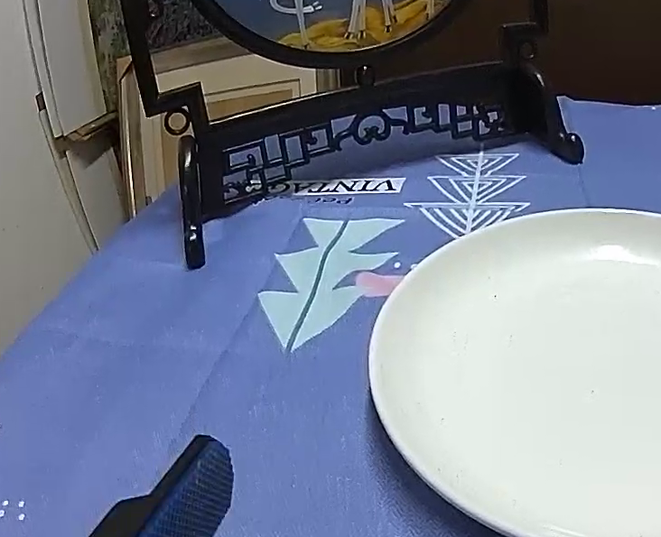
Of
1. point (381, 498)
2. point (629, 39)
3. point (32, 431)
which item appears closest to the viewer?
point (381, 498)

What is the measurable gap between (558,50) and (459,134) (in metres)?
0.732

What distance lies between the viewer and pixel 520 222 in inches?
13.54

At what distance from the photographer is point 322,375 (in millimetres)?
312

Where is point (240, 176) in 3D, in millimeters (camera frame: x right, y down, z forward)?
(-86, -86, 515)

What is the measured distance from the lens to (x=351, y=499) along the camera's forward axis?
23.6 cm

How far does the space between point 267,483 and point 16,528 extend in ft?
0.491

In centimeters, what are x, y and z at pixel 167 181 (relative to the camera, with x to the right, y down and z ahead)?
(-44.7, -23.1, 144.8)

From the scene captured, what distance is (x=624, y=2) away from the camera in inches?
38.55

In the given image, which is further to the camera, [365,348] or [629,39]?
[629,39]

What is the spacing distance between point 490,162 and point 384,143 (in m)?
0.108

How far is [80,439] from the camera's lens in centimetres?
29.8

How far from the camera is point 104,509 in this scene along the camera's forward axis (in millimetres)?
251

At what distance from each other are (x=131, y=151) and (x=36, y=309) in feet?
1.598

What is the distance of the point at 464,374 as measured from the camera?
27.6 cm

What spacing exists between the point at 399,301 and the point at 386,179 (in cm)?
25.6

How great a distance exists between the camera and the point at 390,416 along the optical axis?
22.9 cm

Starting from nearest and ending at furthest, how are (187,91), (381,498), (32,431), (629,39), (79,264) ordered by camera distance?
(381,498), (32,431), (187,91), (629,39), (79,264)

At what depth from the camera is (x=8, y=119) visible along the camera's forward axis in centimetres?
116.3

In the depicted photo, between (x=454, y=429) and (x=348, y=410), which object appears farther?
(x=348, y=410)

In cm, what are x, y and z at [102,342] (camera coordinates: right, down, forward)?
(-16.9, 5.1, 38.1)

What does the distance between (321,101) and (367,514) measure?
37.8 centimetres
